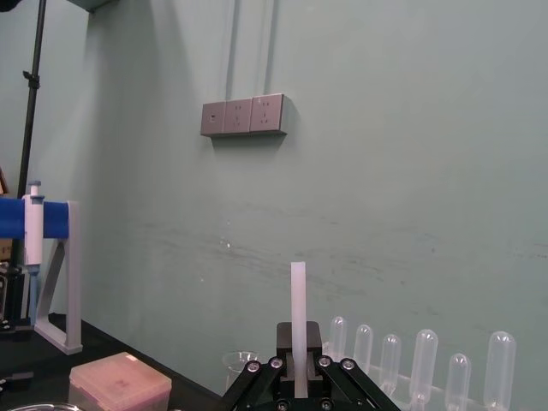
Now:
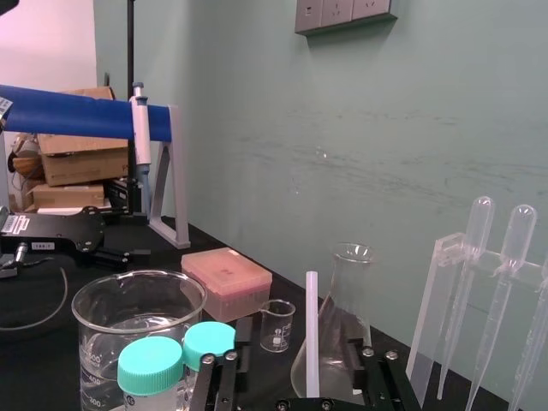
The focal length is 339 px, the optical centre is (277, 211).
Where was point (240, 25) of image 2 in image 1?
[148, 119]
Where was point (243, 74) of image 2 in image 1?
[150, 163]
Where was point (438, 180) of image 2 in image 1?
[327, 270]
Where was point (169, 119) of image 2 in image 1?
[67, 216]
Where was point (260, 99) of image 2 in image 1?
[167, 189]
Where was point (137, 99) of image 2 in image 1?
[32, 198]
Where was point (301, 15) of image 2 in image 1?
[206, 121]
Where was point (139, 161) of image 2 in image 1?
[27, 261]
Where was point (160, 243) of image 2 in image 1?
[46, 350]
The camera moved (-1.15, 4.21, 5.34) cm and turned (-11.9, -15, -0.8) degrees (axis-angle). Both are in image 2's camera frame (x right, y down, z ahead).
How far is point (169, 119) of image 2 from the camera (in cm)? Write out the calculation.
Same point in image 1: (67, 216)
Lens distortion: small
With the camera's turn undone = (67, 216) rotated by (11.9, 15, 0.8) degrees = (173, 146)
Parallax in y = 146 - 119 = 27 px
Pixels from centre = 146 - 211 = -65 px
Depth = (focal length * move down - pixels from centre * move ahead) / parallax = (339 * 4.21 - (-65) * 5.34) / 27 = (1427.19 - (-347.1)) / 27 = 1774.29 / 27 = 65.7 cm
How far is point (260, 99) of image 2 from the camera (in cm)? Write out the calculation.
Same point in image 1: (167, 189)
Lens distortion: small
With the camera's turn undone = (167, 189) rotated by (11.9, 15, 0.8) degrees = (258, 118)
Parallax in y = 118 - 99 = 19 px
Pixels from centre = 118 - 211 = -93 px
Depth = (focal length * move down - pixels from centre * move ahead) / parallax = (339 * 4.21 - (-93) * 5.34) / 19 = (1427.19 - (-496.62)) / 19 = 1923.81 / 19 = 101.3 cm
